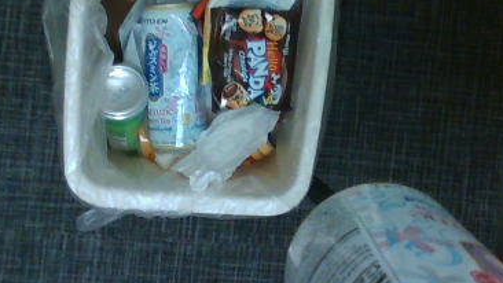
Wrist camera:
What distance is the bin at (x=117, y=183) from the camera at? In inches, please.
28.6 in.
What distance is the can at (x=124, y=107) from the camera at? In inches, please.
30.3 in.
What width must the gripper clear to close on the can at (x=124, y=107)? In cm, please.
3.6 cm.
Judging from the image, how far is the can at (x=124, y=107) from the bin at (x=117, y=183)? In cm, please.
7.6 cm.
